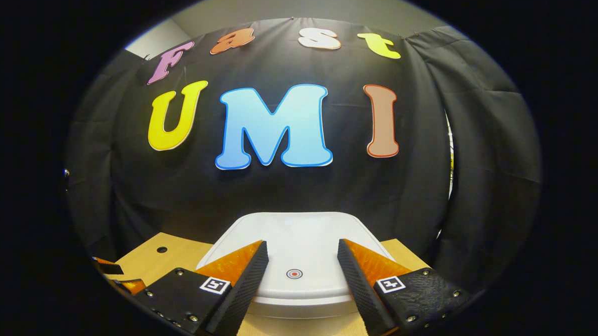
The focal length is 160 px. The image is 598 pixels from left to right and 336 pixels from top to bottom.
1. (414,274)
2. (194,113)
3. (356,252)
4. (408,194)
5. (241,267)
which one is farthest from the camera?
(408,194)

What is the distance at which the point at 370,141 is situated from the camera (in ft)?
1.598

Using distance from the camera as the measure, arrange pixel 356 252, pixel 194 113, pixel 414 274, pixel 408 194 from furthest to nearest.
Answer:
1. pixel 408 194
2. pixel 194 113
3. pixel 356 252
4. pixel 414 274

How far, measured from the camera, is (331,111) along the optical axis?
0.469m

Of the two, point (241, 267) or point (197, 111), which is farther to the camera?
point (197, 111)

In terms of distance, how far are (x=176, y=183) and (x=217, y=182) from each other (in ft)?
0.624

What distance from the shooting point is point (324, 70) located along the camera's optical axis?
467mm

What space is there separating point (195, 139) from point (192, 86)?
0.266 meters

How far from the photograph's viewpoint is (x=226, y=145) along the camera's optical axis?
46.2 centimetres

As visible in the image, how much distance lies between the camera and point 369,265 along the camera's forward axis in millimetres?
86

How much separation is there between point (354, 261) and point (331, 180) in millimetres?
402

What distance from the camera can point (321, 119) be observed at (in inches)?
18.15

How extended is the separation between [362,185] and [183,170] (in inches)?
25.15

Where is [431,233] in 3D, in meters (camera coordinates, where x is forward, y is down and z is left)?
(0.491, 0.335, -0.630)

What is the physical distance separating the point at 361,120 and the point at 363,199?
0.999 feet

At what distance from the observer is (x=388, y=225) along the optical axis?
21.22 inches

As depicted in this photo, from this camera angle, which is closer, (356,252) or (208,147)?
(356,252)

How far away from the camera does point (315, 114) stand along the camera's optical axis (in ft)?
1.498

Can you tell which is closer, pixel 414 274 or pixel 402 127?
pixel 414 274

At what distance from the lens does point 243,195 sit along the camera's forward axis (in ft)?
1.580

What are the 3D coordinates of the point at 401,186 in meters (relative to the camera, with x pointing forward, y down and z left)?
(0.521, 0.075, -0.395)

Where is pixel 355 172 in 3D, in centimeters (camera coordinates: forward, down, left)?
(49.6, 1.3, -18.3)

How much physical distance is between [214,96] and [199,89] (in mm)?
95
